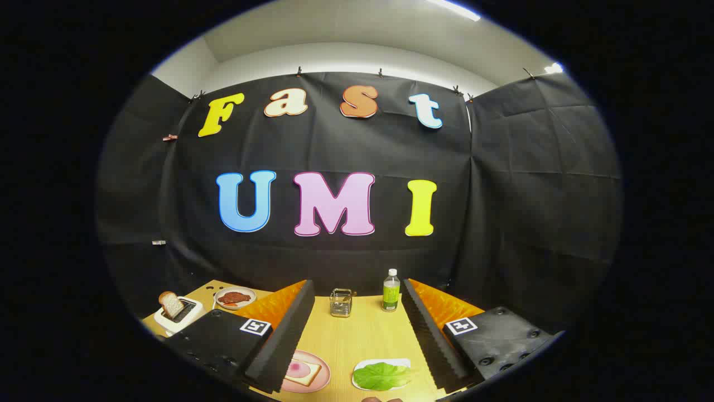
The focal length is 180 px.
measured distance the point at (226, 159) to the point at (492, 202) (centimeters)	141.3
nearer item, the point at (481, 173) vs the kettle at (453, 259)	kettle not found
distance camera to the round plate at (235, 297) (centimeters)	54.5
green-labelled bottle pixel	(391, 290)
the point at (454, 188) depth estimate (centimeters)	89.0
